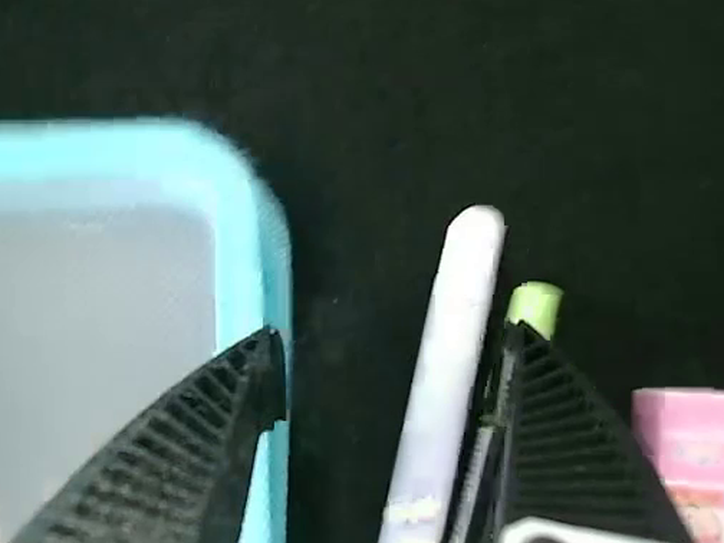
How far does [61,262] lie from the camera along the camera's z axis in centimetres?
16.5

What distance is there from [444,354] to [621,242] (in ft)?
0.161

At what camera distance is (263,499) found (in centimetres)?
14.2

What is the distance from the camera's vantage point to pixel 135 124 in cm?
16.7

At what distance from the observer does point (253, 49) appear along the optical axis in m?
0.168

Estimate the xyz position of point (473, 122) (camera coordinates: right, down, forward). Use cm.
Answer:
(2.7, -3.6, 15.8)

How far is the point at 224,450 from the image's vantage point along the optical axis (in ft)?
0.337

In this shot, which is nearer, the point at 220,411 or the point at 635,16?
the point at 220,411

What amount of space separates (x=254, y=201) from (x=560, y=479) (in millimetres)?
93

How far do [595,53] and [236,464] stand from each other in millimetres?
125

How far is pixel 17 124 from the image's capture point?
0.171 meters

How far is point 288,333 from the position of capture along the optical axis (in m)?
0.152

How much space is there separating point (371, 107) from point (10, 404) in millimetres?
116

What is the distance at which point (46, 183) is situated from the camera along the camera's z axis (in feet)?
0.543

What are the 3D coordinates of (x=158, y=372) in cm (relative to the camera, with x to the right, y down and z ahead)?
(-5.0, 2.5, 15.7)

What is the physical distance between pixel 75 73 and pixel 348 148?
7.7 cm

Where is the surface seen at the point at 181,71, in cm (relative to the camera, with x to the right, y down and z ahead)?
(-4.7, -5.2, 16.9)

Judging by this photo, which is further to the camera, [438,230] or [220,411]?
[438,230]

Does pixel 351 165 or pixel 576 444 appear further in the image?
pixel 351 165

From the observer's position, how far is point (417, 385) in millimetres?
142

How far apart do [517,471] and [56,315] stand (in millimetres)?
122
